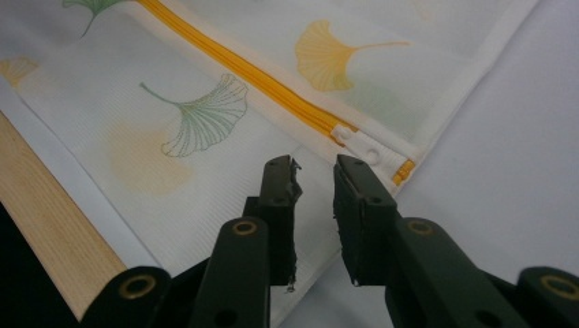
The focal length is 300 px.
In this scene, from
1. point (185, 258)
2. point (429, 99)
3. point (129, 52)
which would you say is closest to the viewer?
point (185, 258)

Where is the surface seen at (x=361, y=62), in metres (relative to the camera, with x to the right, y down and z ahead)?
(0.040, -0.056, 0.163)

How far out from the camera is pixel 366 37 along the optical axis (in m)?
0.17

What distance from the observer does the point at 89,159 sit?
0.517 feet

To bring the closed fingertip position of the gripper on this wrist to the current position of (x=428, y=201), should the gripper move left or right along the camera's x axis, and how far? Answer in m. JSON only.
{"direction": "right", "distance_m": 0.050}

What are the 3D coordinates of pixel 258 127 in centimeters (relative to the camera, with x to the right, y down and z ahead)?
(-1.4, -1.7, 14.3)

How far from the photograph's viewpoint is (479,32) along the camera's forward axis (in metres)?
0.17

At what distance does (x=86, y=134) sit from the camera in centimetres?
16.7

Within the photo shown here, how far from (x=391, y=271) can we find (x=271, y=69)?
131 millimetres

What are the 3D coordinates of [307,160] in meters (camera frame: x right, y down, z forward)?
(0.008, -0.001, 0.125)

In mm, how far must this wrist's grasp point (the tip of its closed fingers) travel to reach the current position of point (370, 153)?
27

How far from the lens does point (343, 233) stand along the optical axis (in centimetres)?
8.5

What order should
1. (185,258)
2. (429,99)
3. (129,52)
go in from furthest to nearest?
1. (129,52)
2. (429,99)
3. (185,258)

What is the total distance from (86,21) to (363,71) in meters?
0.19

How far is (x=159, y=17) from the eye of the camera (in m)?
0.20

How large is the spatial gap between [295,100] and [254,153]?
0.123 feet

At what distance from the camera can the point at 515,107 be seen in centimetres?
14.1

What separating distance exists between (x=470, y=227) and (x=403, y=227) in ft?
0.23

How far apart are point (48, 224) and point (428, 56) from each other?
8.78 inches

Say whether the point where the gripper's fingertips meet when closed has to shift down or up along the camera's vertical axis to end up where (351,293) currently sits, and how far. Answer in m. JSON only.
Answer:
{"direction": "down", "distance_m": 0.044}

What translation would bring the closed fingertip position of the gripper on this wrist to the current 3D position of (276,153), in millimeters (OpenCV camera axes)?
(-14, -11, 18)

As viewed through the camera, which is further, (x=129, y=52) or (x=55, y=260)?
(x=129, y=52)

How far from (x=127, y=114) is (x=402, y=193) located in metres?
0.15

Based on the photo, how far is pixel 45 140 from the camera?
0.561ft

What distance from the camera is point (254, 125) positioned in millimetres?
144

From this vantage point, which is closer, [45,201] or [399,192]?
[399,192]

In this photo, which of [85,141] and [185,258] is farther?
[85,141]
